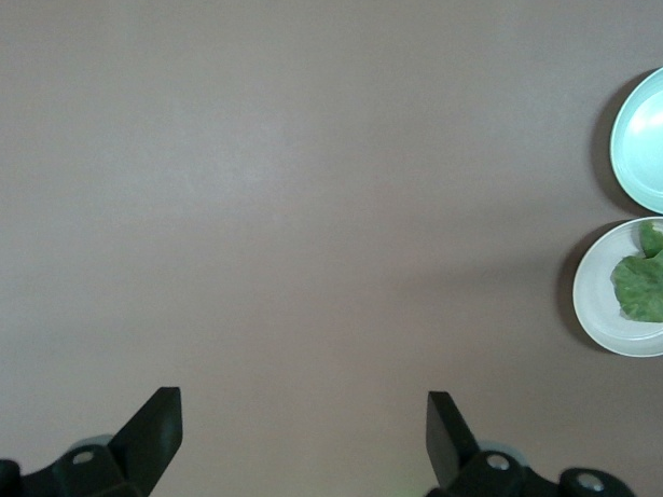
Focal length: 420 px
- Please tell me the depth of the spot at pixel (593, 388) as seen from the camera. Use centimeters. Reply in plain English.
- 61.7 cm.
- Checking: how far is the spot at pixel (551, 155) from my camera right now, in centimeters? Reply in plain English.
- It's roughly 57.0 cm from the lens.
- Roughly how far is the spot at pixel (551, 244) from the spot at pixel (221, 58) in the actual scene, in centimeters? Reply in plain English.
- I'd say 52.9 cm.
